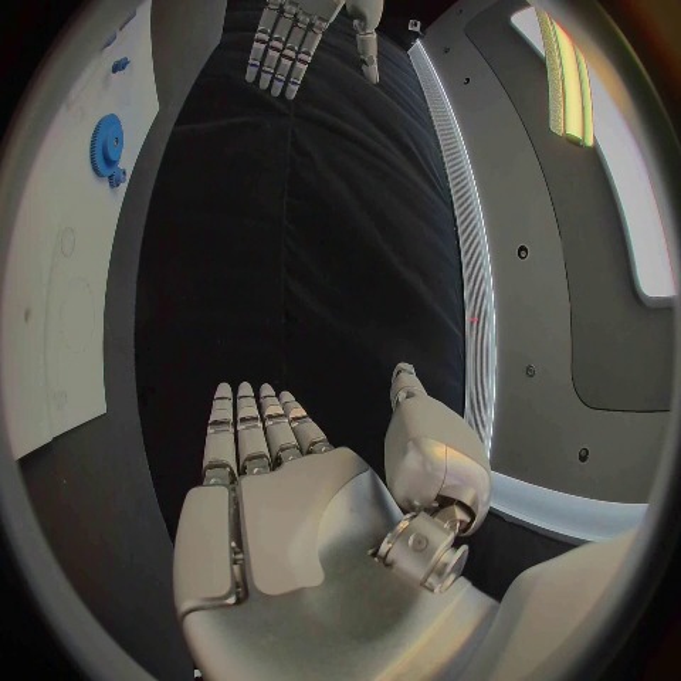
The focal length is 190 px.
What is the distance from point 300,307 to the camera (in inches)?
24.83

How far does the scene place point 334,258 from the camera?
0.697 meters

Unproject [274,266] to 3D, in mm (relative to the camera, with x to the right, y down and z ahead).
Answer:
(-196, -192, 587)

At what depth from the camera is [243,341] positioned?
0.533 metres

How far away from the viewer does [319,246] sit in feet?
2.193

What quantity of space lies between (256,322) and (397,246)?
27.92 inches

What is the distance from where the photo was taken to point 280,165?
1.917ft

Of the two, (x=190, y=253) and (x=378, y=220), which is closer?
(x=190, y=253)

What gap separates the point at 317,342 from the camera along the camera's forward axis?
0.661 metres

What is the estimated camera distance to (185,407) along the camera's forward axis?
0.431 metres

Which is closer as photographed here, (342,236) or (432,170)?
(342,236)

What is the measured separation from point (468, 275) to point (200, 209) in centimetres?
153.7

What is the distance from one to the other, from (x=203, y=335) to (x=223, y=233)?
0.257 m

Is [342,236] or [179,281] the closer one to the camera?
[179,281]

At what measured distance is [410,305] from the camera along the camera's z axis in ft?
2.944

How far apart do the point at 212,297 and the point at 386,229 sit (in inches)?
30.09

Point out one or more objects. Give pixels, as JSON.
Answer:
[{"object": "gear", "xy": [108, 144]}]

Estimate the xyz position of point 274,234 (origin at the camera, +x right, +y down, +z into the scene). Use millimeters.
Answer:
(-202, -280, 586)
